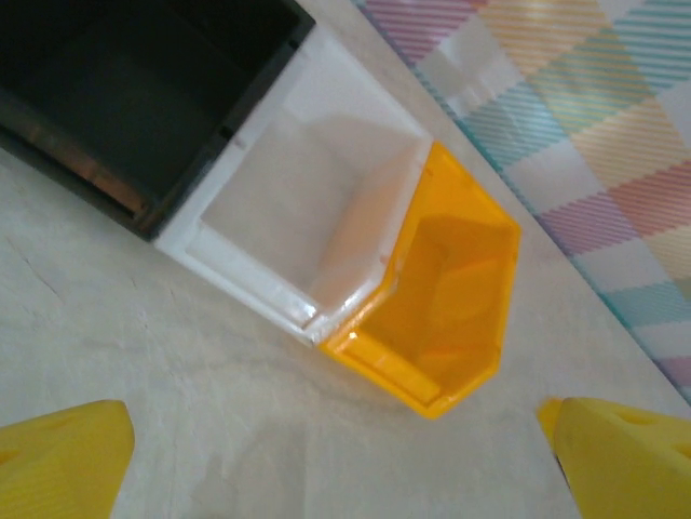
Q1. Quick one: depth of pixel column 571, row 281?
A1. 22.4 inches

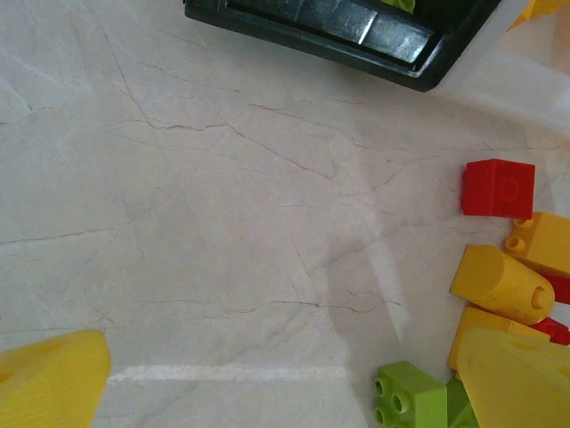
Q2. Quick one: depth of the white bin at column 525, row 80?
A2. 6.8 inches

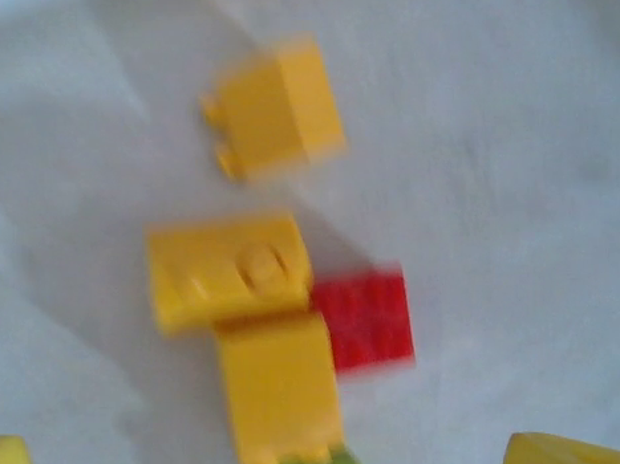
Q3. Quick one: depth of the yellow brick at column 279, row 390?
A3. 5.7 inches

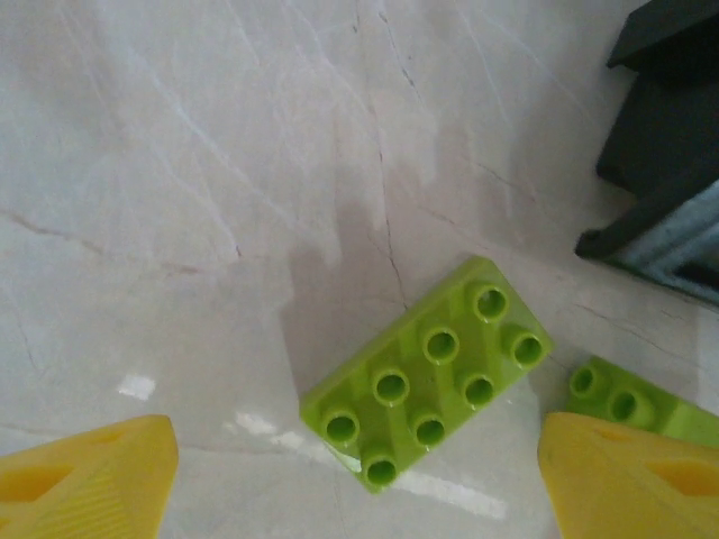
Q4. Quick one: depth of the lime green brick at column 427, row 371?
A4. 4.4 inches

